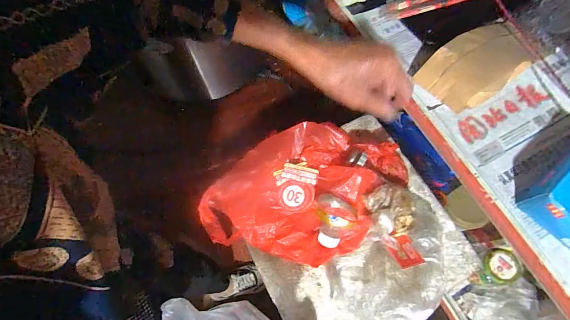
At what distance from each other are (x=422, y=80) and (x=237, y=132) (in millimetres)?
381

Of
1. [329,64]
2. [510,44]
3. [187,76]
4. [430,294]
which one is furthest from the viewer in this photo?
[187,76]

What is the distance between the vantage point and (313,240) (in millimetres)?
446

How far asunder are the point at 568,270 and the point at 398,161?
0.23 m

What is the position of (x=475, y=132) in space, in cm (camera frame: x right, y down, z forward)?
(26.7, -3.9, 44.2)

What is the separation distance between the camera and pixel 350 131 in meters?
0.52

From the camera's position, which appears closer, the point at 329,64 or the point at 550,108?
the point at 329,64

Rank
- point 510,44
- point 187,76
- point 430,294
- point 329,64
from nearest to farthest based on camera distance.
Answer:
point 329,64 < point 430,294 < point 510,44 < point 187,76

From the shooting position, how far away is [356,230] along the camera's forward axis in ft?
1.49

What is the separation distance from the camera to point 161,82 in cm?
60.9

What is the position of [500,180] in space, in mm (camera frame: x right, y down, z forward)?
(285, 27, 417)

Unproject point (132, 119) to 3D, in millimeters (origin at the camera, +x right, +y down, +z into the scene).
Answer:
(-296, -79, 610)

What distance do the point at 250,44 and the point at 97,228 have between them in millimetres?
245

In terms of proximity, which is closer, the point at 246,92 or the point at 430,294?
the point at 430,294

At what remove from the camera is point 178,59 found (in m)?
0.60

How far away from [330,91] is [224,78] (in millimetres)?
361

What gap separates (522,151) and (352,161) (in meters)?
0.23

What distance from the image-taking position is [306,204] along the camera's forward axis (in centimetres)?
46.2

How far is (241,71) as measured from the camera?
662mm

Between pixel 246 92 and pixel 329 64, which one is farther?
pixel 246 92

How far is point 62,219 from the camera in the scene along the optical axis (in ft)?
0.65

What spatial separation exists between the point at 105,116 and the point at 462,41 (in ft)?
2.00

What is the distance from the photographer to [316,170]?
0.47 meters
